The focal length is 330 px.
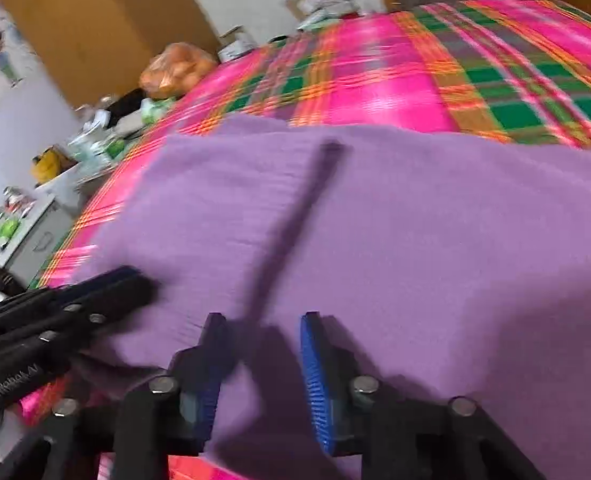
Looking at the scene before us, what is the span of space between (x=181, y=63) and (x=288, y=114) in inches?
40.63

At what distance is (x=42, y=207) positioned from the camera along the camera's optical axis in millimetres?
1094

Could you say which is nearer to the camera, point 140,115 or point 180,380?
point 180,380

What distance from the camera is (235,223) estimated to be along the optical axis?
173 mm

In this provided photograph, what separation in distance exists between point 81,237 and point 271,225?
0.273m

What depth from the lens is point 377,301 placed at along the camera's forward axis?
0.408ft

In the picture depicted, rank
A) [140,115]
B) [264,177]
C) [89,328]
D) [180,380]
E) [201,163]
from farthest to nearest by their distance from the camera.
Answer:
[140,115] → [201,163] → [264,177] → [89,328] → [180,380]

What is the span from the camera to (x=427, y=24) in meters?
0.362

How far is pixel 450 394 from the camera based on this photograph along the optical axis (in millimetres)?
91

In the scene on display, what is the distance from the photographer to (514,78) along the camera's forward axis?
0.660ft

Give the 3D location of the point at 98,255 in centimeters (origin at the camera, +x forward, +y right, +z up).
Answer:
(22.6, -15.6, -1.3)

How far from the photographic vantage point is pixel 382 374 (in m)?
0.108

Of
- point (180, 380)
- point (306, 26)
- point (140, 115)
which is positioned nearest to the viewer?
point (180, 380)

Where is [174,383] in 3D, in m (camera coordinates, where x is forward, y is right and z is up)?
(0.075, -0.031, -0.038)

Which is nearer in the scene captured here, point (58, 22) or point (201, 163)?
point (201, 163)

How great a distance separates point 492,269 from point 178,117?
18.61 inches

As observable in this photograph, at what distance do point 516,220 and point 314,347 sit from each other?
10.2 cm

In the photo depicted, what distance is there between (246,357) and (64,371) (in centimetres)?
8.1

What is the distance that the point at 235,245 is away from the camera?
163 mm

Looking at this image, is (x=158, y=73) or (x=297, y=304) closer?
(x=297, y=304)

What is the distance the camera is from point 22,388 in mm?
83

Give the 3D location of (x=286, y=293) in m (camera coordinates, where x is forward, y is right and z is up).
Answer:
(0.142, -0.004, -0.023)

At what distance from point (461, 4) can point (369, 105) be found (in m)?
0.409
